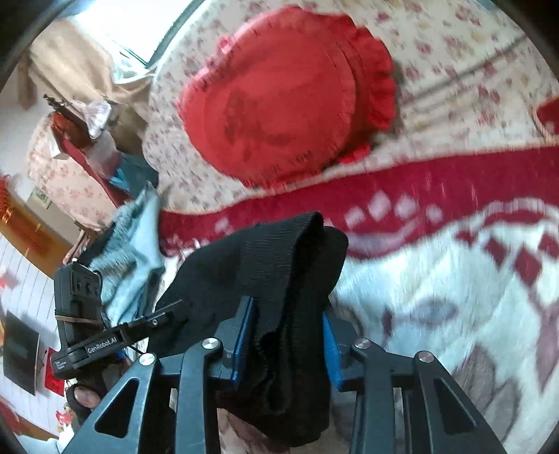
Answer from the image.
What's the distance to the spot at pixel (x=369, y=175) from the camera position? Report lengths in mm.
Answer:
226 mm
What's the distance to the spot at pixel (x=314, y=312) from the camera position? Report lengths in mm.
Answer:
105 mm
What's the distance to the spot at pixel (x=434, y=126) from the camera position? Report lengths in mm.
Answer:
244 mm
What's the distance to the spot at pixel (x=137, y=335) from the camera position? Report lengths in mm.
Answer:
145 mm
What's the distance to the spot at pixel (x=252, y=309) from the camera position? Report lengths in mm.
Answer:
105 mm
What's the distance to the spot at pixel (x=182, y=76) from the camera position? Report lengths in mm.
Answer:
433 mm
